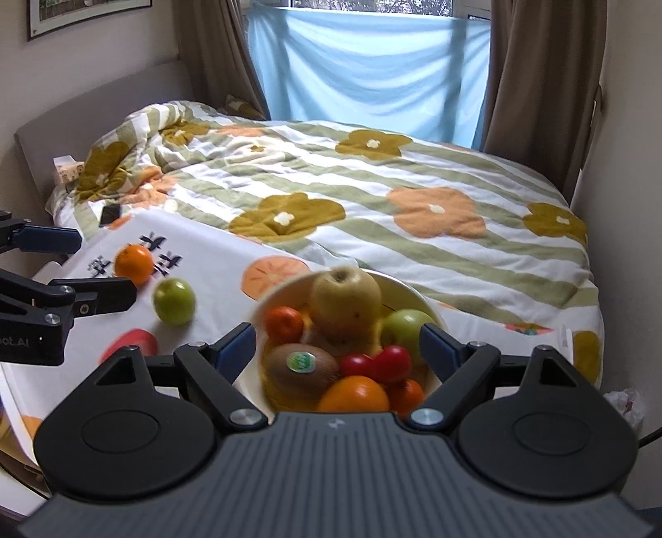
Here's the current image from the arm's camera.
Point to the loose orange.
<133, 263>
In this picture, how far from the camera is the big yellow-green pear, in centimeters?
Its depth is about 27.5 cm.
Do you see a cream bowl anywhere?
yes
